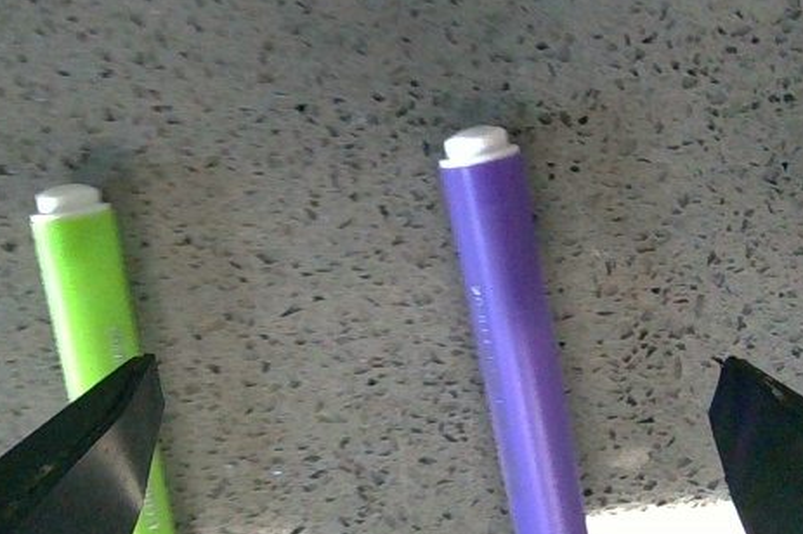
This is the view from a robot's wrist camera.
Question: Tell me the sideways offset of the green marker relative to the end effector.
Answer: Left: 0.064 m

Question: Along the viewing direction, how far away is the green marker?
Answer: About 0.132 m

